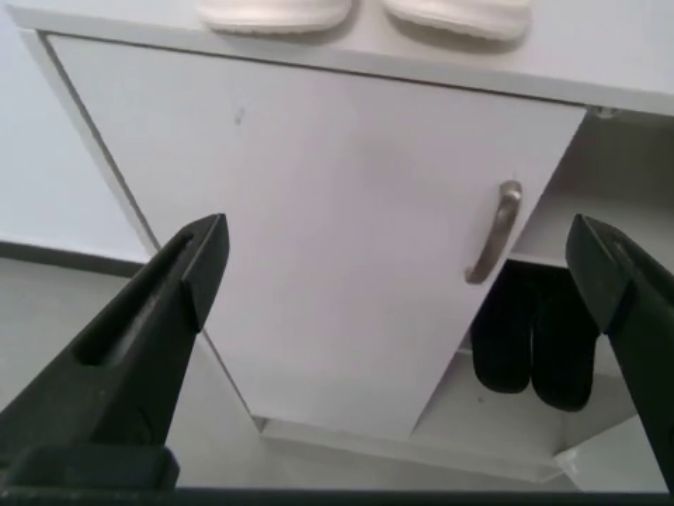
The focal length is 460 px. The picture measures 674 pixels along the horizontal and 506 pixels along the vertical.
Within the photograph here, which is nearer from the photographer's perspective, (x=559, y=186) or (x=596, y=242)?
(x=596, y=242)

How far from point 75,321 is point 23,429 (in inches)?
35.30

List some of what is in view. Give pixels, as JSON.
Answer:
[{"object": "door handle", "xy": [497, 236]}]

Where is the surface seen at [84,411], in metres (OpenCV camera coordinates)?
(-0.037, 0.023, 0.069)

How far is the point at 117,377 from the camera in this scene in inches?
2.95

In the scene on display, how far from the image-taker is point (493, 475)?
70.3 cm

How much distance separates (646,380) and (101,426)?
98mm

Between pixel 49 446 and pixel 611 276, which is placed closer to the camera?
pixel 49 446

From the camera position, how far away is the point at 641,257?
9.6 cm

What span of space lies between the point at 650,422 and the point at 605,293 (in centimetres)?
2.9

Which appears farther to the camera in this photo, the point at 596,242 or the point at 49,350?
the point at 49,350

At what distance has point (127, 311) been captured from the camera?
0.089 m

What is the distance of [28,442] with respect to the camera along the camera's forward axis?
6.6cm

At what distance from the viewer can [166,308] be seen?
91mm

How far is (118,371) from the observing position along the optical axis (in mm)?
76

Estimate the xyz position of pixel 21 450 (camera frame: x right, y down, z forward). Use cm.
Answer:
(-4.2, 2.6, 6.4)

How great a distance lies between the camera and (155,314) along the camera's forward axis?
0.291 ft
